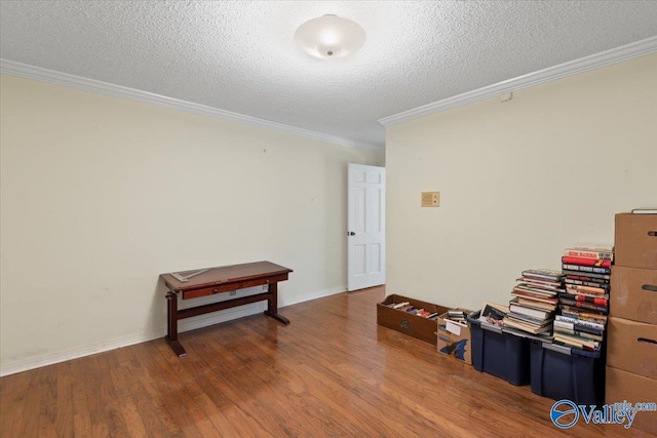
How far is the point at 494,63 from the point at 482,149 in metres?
0.82

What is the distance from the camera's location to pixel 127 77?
2.58 metres

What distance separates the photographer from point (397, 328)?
321 centimetres

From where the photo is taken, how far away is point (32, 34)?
196 centimetres

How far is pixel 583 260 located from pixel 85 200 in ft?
13.1

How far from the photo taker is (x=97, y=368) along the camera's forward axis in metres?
2.47

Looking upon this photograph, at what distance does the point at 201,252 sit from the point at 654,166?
13.0 feet

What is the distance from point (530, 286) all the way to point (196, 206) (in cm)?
324

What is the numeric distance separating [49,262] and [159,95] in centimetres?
179

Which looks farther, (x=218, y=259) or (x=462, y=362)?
(x=218, y=259)

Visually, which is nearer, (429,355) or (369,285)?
(429,355)

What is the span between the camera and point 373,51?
218 cm

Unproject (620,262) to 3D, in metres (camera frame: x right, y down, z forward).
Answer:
(1.84, 0.27, 1.88)

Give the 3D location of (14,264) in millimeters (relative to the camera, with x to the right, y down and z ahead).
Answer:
(-2522, 363, 2402)

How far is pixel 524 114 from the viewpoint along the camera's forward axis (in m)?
2.64

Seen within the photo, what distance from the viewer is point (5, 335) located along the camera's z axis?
93.3 inches

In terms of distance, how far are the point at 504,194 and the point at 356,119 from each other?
6.24 feet

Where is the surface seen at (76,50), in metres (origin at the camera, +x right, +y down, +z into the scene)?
(-1.83, -1.22, 2.16)

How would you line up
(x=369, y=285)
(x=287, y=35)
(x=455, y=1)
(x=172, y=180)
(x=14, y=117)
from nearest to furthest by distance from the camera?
(x=455, y=1) → (x=287, y=35) → (x=14, y=117) → (x=172, y=180) → (x=369, y=285)

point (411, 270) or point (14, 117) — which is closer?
point (14, 117)

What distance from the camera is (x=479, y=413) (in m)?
1.92

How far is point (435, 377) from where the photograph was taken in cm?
233

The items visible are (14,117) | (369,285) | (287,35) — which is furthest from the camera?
(369,285)
